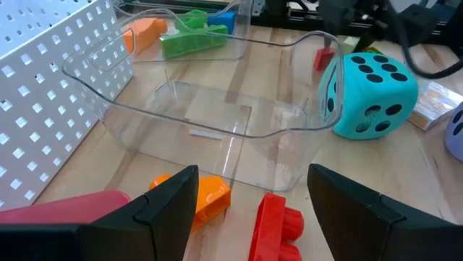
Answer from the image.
Best lateral move for the gripper to clear the red brick at pixel (x=278, y=225): left.
In image coordinates, the orange brick at pixel (x=206, y=196) lies on the following side of the gripper: left.
best vertical move in the frame to get away from the red brick at pixel (x=278, y=225): up
best vertical move in the frame to get away from the orange brick at pixel (x=206, y=196): up
